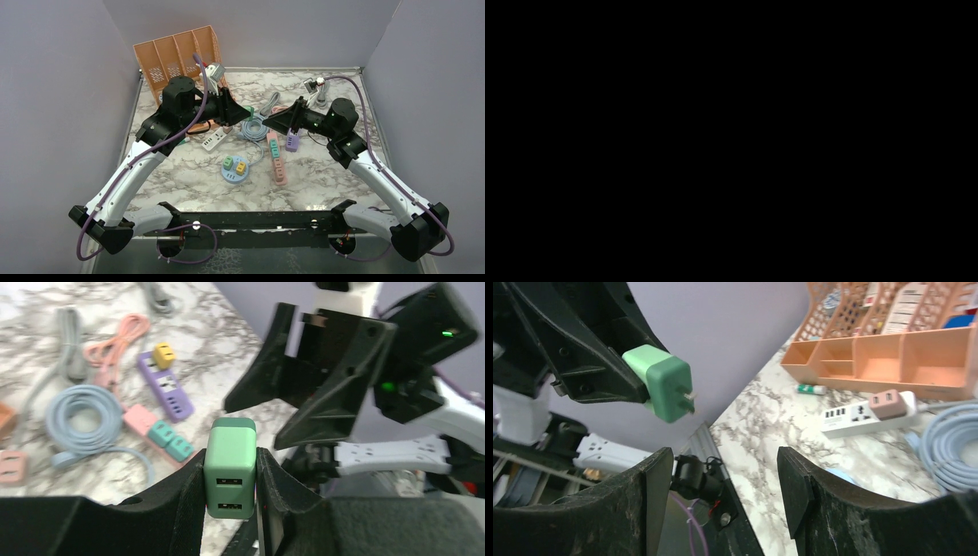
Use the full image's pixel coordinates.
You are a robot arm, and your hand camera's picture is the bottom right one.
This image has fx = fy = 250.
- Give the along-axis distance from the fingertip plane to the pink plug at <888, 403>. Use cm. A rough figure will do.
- 16 centimeters
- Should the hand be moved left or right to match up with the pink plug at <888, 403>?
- right
